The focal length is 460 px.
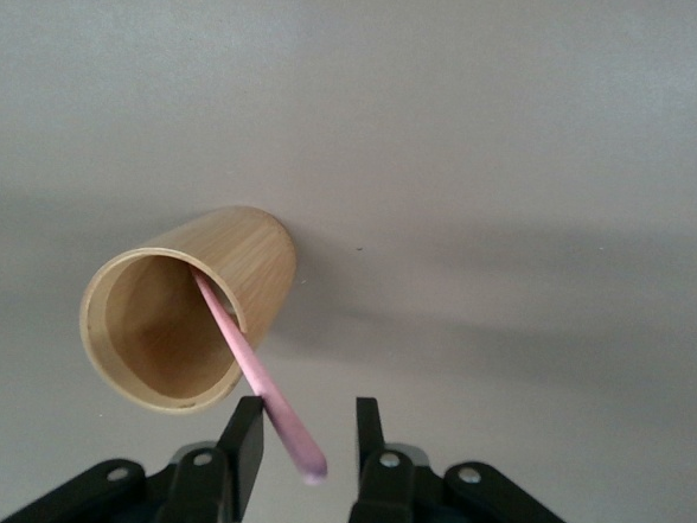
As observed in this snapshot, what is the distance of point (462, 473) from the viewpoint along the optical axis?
11.1 cm

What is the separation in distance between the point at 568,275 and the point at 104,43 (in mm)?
347

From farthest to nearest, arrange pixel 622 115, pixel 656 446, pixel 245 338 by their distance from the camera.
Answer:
pixel 656 446 > pixel 622 115 > pixel 245 338

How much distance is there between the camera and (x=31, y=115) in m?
0.308

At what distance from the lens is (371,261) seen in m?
0.325

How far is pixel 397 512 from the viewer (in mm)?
90

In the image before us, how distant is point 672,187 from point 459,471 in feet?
0.919

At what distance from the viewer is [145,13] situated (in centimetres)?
28.5

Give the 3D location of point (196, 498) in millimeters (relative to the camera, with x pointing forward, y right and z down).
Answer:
(94, -32, 49)

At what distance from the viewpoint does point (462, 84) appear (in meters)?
0.288

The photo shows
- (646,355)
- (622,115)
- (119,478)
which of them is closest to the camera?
(119,478)

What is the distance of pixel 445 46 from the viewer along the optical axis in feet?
0.924

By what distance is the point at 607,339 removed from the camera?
1.089 feet

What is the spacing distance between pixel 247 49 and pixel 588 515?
1.446 ft

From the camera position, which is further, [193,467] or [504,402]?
[504,402]

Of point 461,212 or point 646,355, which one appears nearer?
point 461,212

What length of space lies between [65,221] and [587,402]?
410 millimetres

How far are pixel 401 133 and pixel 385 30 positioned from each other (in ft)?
0.206

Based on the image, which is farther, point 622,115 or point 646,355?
point 646,355

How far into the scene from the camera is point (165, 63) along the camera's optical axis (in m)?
0.293

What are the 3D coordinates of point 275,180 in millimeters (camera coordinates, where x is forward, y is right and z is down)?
(312, -50, -55)

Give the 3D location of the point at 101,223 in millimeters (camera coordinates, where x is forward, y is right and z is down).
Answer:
(327, -179, -28)

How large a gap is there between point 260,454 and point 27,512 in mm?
78
